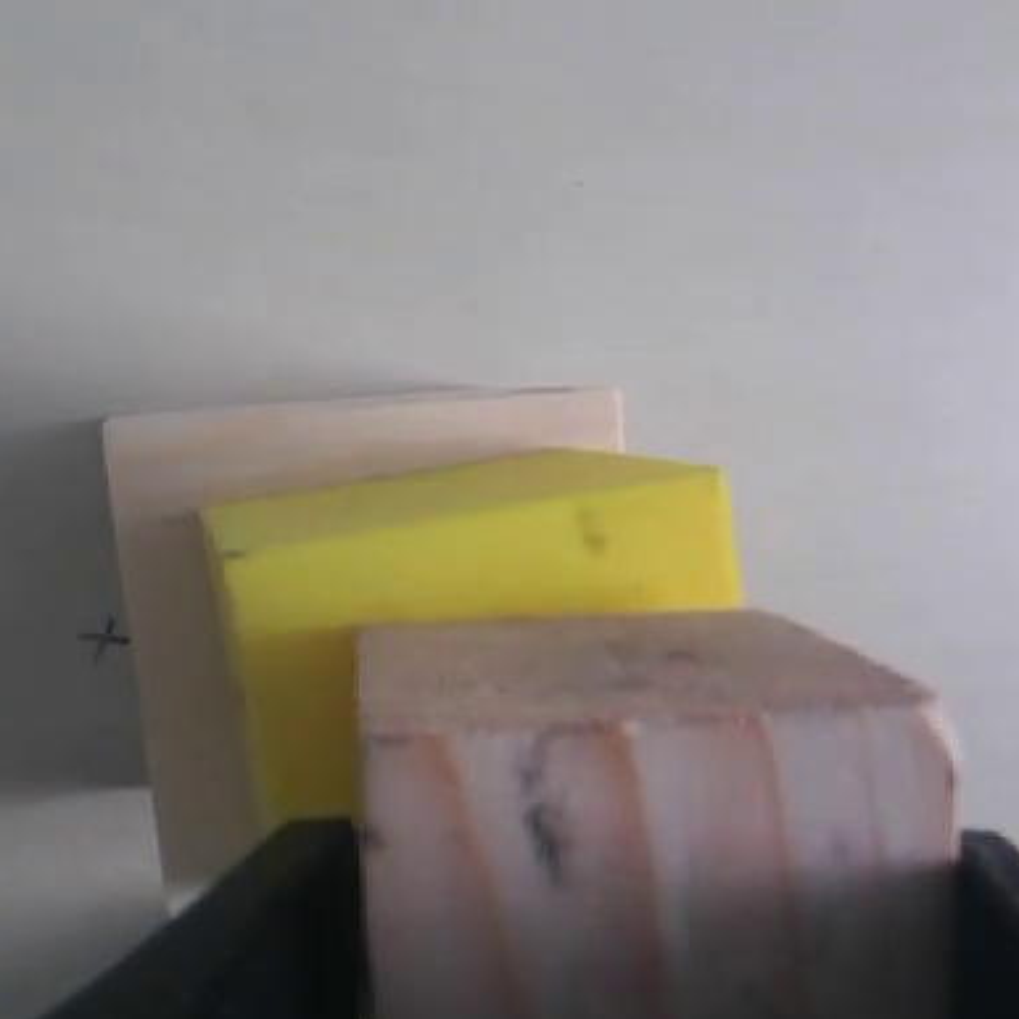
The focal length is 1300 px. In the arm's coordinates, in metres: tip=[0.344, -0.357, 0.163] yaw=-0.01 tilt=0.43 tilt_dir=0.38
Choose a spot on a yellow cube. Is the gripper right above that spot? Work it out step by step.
Yellow cube: pixel (537, 534)
Spot straight below the gripper: (660, 921)
Offset right in the picture: about 0.002 m
Offset up in the picture: about 0.030 m
Picture right, in the arm's axes = (cos(yaw), sin(yaw)) = (cos(-0.01), sin(-0.01)) = (1.000, -0.010)
Picture up, in the arm's axes = (-sin(yaw), cos(yaw)) = (0.010, 1.000)
Move = offset right * picture right + offset up * picture up = 0.002 * (1.000, -0.010) + 0.030 * (0.010, 1.000) = (0.002, 0.030) m
Target = tip + move = (0.344, -0.357) + (0.002, 0.030) = (0.346, -0.327) m
Length of the move = sqrt(0.002^2 + 0.030^2) = 0.030 m
Lined up (within 0.02 m)? 0.030 >= 0.02, so no
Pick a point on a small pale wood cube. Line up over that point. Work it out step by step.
Small pale wood cube: pixel (661, 838)
Spot straight below the gripper: (660, 921)
Offset right in the picture: about -0.006 m
Offset up in the picture: about 0.014 m
Picture right, in the arm's axes = (cos(yaw), sin(yaw)) = (cos(-0.01), sin(-0.01)) = (1.000, -0.010)
Picture up, in the arm's axes = (-sin(yaw), cos(yaw)) = (0.010, 1.000)
Move = offset right * picture right + offset up * picture up = -0.006 * (1.000, -0.010) + 0.014 * (0.010, 1.000) = (-0.006, 0.014) m
Target = tip + move = (0.344, -0.357) + (-0.006, 0.014) = (0.338, -0.343) m
Length of the move = sqrt((-0.006)^2 + 0.014^2) = 0.015 m
Lined up before the move (within 0.02 m)? 0.015 < 0.02, so yes
